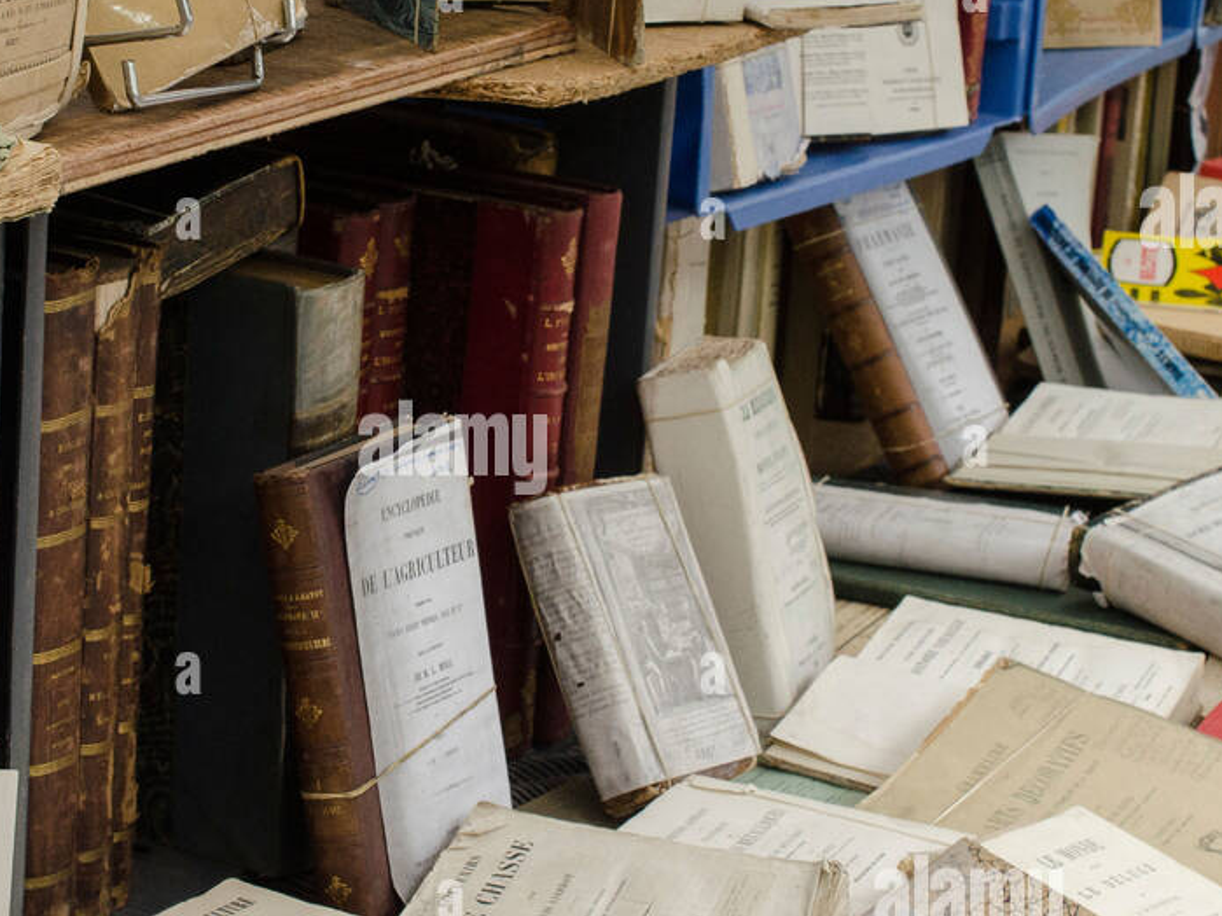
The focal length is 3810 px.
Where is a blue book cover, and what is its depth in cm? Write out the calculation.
Location: (1119, 306)
Edges: (1034, 214), (1201, 397)
Span in the image = sqrt((1201 - 1034)^2 + (397 - 214)^2) = 248 px
Actual span: about 15.3 cm
Distance = focal length * actual span / span in the image = 3810 * 15.3 / 248 = 235.1 cm
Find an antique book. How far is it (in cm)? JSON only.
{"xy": [60, 603], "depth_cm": 158.0}
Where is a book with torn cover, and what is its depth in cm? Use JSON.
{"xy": [1203, 815], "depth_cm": 175.0}
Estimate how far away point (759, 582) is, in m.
1.86
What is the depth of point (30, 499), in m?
1.52
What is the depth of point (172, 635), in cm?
171.2
